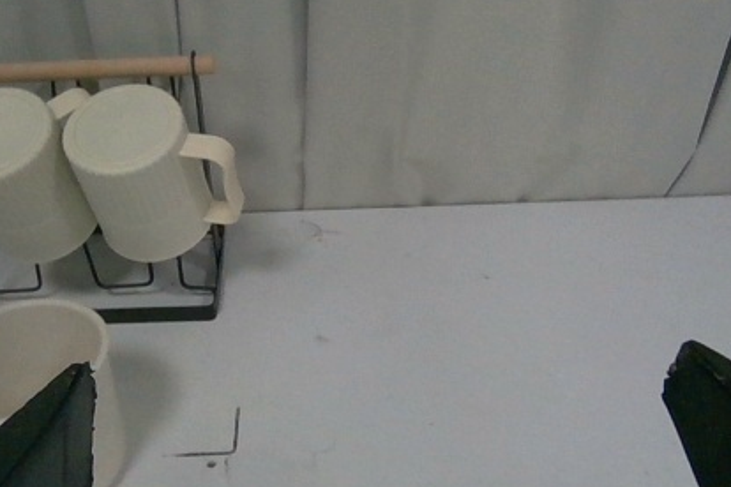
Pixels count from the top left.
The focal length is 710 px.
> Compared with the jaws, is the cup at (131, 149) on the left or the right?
Left
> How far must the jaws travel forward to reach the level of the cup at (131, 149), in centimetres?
29.1 cm
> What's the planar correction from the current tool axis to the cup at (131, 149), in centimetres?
Left 10.3 cm, down 10.2 cm
